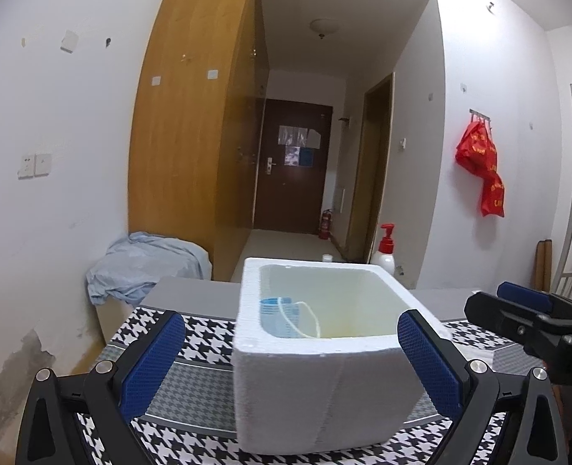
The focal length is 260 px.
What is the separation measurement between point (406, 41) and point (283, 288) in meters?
2.29

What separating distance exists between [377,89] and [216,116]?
181.0cm

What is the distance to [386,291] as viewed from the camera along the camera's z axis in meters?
0.27

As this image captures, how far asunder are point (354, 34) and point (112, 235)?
2.79 metres

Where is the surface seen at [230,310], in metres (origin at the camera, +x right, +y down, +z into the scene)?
(-0.109, 0.151, 0.474)

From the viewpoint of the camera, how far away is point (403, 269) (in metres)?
1.65

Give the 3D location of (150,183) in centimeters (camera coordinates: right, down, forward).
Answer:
(-80.0, -29.4, 134.8)

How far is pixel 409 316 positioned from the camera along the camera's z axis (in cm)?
9.8

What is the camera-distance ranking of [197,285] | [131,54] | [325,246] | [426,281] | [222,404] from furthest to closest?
[325,246] → [426,281] → [131,54] → [197,285] → [222,404]

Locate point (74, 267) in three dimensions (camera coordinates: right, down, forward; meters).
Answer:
(-0.984, 0.157, 0.885)

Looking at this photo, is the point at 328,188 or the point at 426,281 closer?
the point at 426,281

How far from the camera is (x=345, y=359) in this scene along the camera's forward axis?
154 millimetres

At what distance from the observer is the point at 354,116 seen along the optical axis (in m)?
3.03

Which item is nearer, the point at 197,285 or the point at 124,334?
the point at 124,334

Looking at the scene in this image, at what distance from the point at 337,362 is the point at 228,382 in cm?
21.2

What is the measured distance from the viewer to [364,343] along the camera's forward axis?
0.542ft

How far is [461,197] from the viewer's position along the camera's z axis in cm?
130.6

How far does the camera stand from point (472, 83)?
1120mm

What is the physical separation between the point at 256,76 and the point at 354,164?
1.52 meters

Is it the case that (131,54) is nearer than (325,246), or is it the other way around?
(131,54)

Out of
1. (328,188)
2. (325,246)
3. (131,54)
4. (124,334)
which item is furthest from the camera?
(328,188)

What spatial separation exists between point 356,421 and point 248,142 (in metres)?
2.52

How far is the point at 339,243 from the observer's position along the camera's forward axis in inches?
130.41
